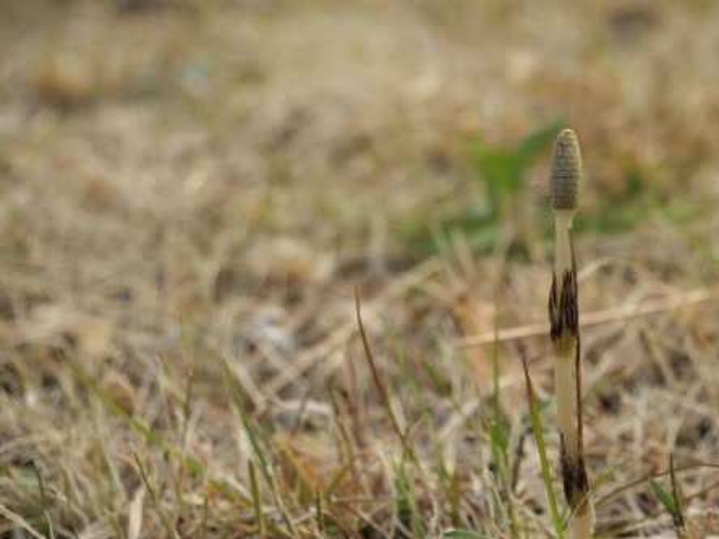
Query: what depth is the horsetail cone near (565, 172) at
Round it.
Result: About 25 cm.
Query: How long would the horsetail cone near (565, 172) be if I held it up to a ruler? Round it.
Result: About 2 cm.
